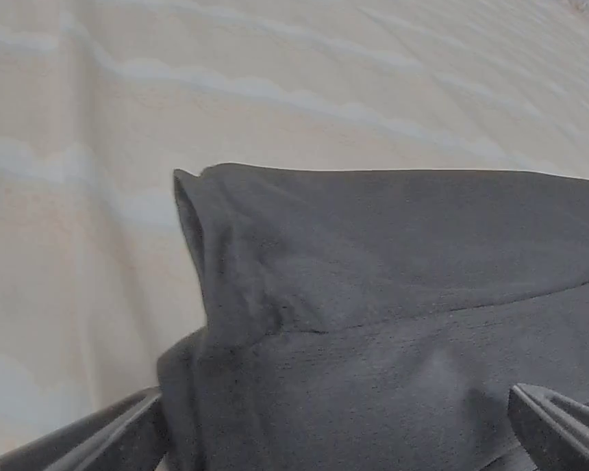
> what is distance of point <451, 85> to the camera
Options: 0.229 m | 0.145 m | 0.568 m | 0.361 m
0.229 m
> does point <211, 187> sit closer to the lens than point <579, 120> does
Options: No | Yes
Yes
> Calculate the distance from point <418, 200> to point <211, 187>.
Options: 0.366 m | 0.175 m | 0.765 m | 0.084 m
0.084 m
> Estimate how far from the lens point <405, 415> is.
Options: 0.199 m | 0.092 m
0.092 m
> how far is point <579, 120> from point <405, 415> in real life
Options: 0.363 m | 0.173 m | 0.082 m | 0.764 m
0.363 m
